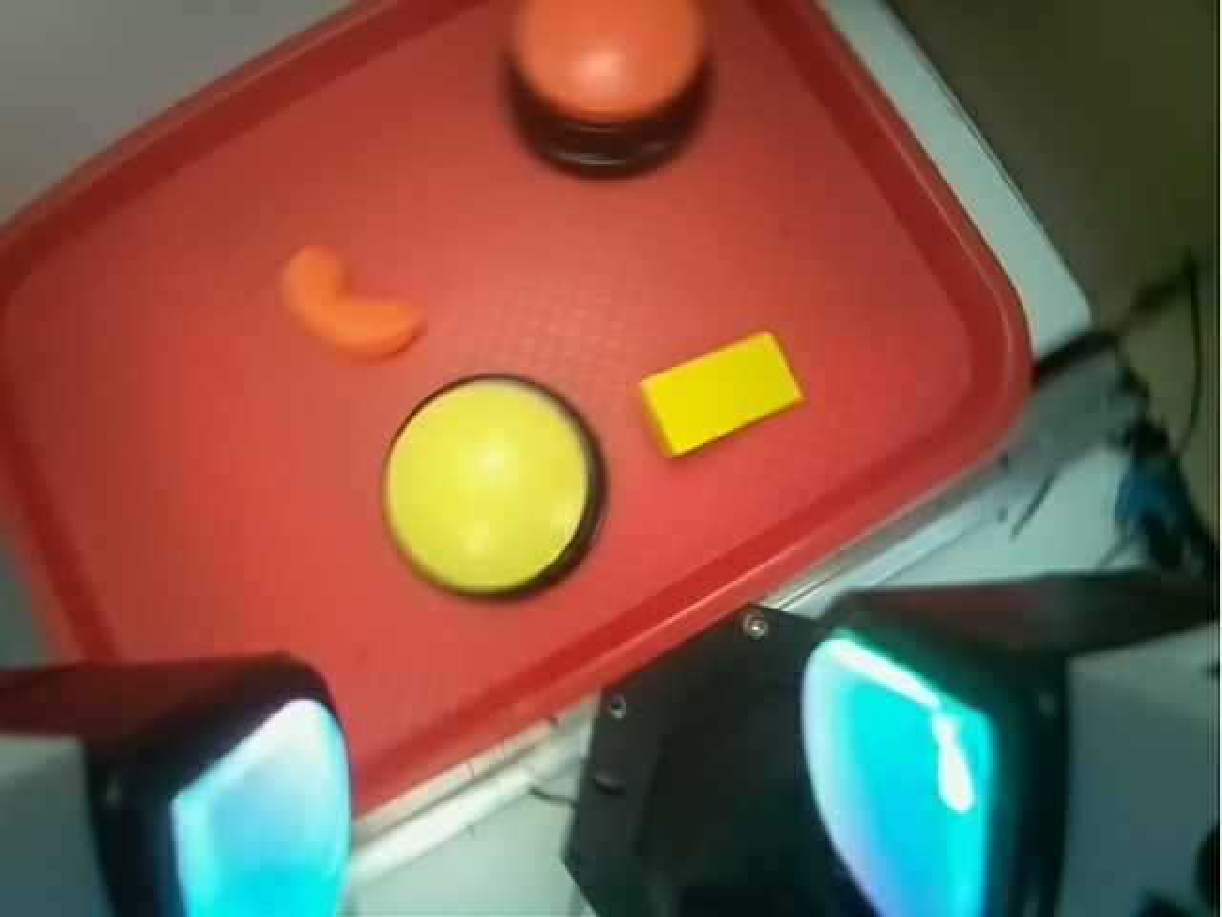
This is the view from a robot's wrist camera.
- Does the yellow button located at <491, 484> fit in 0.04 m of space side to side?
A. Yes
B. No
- B. No
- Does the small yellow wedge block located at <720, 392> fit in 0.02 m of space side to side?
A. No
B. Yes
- A. No
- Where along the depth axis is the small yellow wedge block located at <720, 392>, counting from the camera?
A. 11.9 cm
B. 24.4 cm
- B. 24.4 cm
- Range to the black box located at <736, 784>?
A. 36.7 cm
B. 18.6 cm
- B. 18.6 cm
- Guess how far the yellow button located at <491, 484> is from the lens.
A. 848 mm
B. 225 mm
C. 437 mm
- B. 225 mm
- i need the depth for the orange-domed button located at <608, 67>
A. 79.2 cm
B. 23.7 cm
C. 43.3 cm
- B. 23.7 cm
